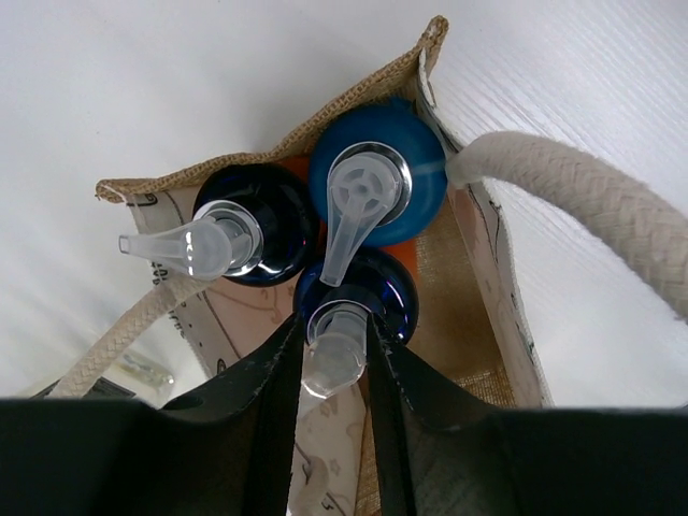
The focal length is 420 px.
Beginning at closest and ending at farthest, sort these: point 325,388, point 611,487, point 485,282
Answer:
point 611,487, point 325,388, point 485,282

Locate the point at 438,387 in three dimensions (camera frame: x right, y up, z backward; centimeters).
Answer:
(1.9, -2.6, -8.6)

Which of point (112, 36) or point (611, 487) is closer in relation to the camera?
point (611, 487)

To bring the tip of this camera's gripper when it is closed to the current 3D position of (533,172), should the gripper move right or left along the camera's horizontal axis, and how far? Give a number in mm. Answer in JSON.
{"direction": "right", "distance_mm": 37}

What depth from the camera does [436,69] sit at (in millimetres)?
273

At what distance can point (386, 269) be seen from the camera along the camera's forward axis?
17.4 centimetres

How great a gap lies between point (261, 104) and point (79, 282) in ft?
0.725

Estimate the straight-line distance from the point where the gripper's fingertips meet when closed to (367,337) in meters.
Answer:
0.015

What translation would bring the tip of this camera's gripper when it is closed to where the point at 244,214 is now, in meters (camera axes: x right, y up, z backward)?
(-0.031, 0.037, 0.000)

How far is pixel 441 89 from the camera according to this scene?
276 mm

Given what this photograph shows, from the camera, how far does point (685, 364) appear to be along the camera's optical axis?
11.62 inches

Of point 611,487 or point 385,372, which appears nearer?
point 611,487

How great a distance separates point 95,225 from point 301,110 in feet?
0.641

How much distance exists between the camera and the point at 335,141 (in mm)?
154

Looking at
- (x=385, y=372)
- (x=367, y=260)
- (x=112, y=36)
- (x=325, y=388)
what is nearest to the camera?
(x=385, y=372)

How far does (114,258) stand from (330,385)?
10.85 inches

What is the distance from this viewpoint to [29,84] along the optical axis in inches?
12.56

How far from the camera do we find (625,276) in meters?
0.288

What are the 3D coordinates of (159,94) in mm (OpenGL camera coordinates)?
(-135, 122, -305)

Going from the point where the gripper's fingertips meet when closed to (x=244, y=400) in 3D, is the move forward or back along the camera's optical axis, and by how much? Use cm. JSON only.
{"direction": "back", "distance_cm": 7.3}

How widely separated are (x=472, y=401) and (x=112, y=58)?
34.4 centimetres

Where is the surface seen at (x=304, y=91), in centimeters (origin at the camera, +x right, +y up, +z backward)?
(-2.7, 11.7, -28.9)

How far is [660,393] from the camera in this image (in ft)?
0.994

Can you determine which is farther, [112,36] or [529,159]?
[112,36]

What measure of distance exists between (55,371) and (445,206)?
37.8cm

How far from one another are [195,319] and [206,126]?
180 mm

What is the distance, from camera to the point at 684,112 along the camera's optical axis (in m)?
0.258
